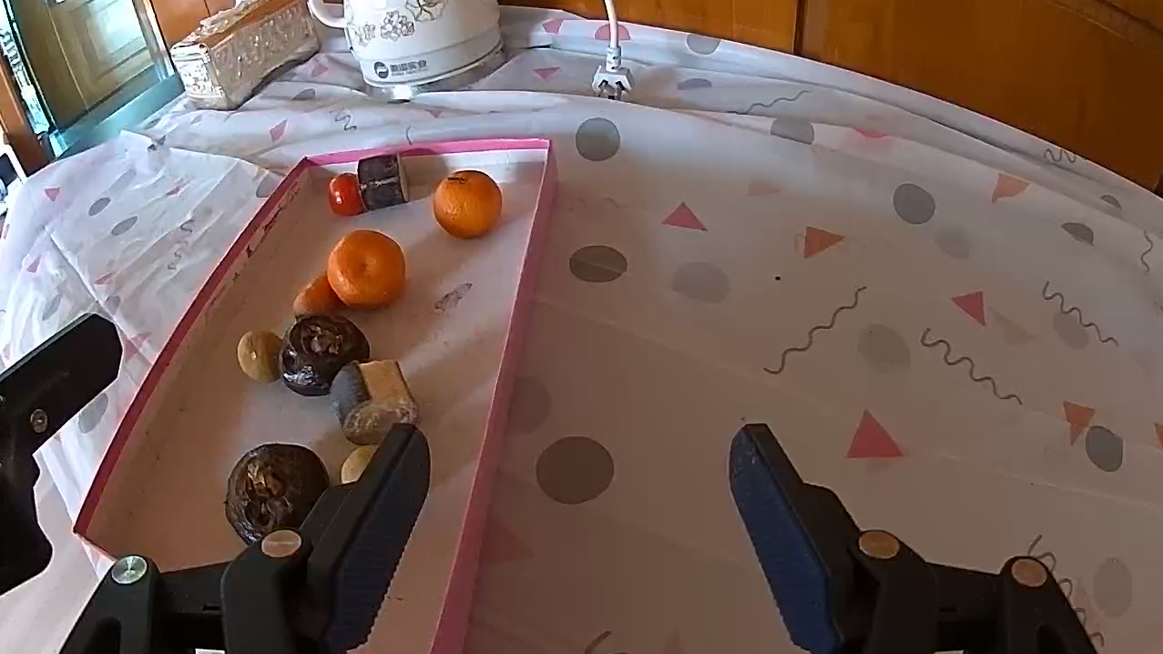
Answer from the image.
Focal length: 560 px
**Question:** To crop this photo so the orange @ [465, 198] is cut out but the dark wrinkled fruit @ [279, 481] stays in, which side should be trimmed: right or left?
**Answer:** right

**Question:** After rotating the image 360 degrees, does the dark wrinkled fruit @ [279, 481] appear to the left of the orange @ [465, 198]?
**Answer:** yes

